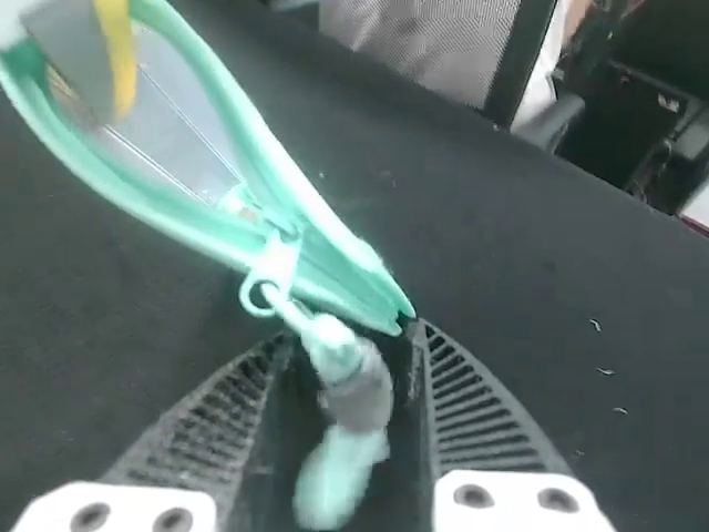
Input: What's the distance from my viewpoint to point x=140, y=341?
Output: I'd estimate 25.8 centimetres.
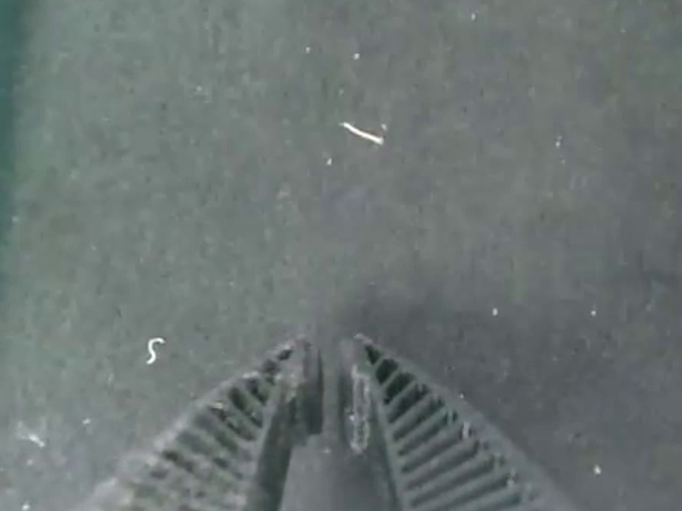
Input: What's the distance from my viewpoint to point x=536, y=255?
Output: I'd estimate 16.9 centimetres.
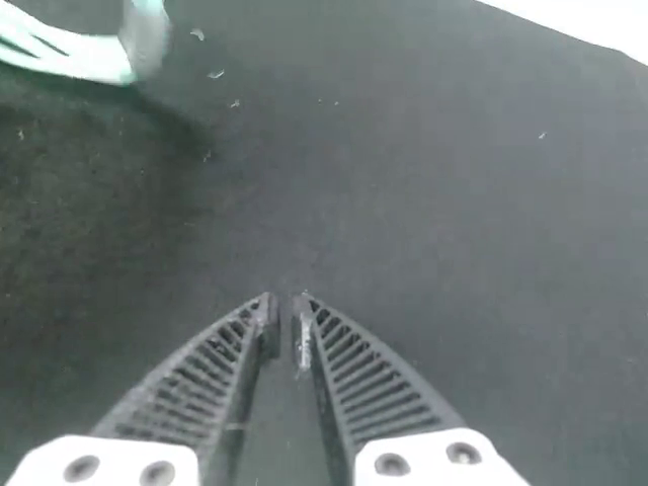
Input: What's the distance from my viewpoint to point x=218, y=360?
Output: I'd estimate 10.5 centimetres.
